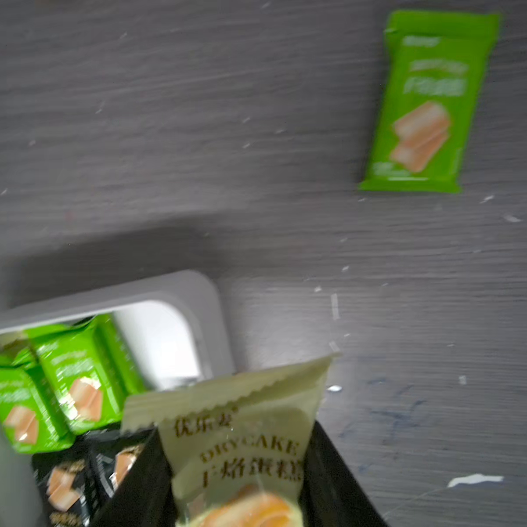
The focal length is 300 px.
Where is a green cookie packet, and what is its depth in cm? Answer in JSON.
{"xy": [439, 46], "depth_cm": 15.0}
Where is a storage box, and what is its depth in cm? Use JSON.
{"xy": [190, 324], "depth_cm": 15.6}
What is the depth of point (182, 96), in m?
0.190
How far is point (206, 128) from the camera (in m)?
0.191
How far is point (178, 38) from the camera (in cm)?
18.3
